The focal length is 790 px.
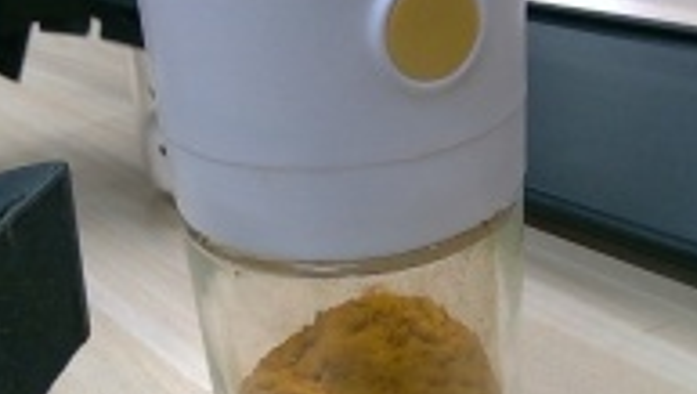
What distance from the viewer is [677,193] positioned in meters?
0.314

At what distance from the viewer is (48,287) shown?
89 millimetres

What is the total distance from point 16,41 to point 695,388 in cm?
27.1

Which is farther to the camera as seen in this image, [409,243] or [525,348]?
[525,348]

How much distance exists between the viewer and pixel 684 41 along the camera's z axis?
1.541ft

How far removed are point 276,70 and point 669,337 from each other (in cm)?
18.1

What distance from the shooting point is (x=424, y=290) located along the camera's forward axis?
13.7cm

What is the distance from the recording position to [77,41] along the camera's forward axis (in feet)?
1.952

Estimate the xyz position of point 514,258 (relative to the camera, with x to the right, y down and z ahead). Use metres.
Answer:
(0.032, 0.012, 0.153)

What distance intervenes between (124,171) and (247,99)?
0.933 feet

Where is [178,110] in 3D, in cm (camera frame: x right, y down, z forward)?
(-2.7, -1.4, 12.6)

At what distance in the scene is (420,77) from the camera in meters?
0.115

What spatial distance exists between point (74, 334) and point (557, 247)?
22.7cm

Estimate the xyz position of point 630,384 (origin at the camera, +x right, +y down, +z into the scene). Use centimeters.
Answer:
(8.2, 5.4, 22.8)

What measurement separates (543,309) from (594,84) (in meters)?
0.198

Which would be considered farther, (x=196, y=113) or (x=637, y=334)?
(x=637, y=334)

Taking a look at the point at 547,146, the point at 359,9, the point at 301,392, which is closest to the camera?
the point at 359,9

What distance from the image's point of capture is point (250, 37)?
0.113 metres

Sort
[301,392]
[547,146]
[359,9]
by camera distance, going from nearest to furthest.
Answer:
[359,9]
[301,392]
[547,146]

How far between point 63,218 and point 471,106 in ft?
0.206

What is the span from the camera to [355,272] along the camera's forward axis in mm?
132

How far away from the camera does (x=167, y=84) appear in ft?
0.413
